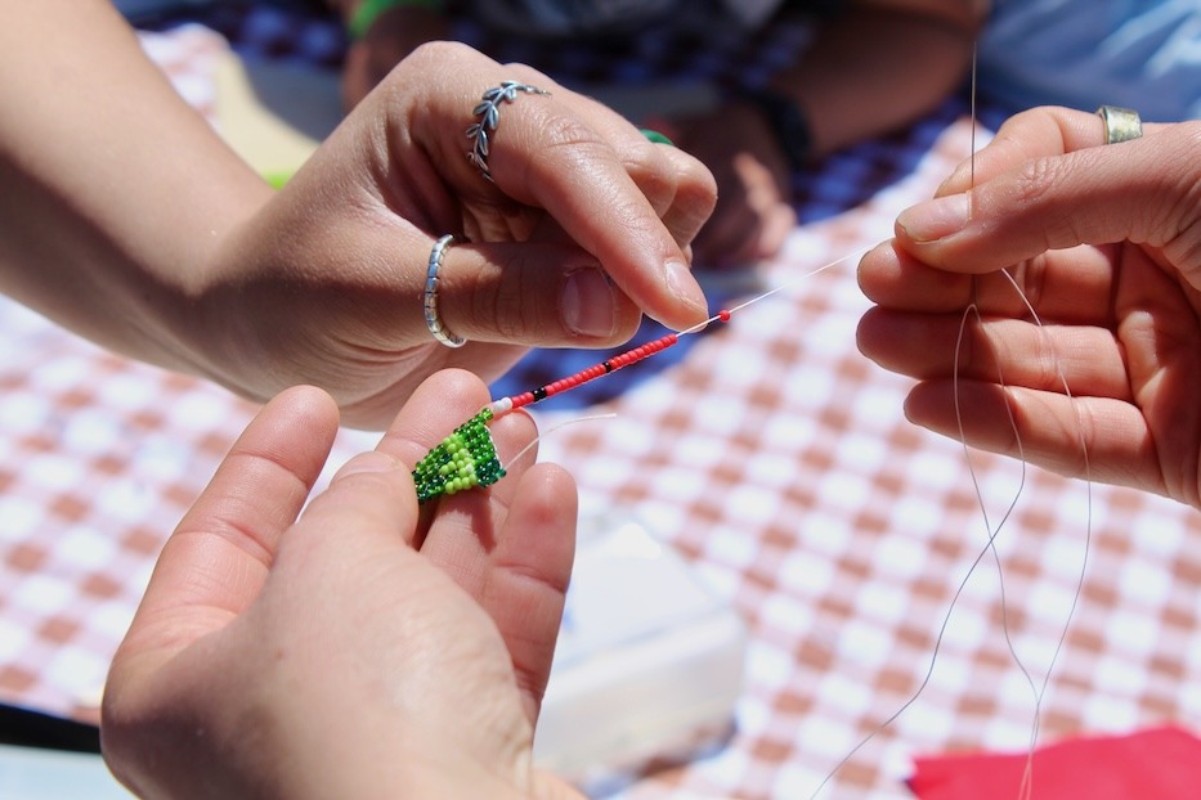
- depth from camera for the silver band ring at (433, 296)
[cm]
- I'd estimate 31.8 centimeters.
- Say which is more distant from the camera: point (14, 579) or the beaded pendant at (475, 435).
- Looks like point (14, 579).
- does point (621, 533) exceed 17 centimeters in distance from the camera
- yes
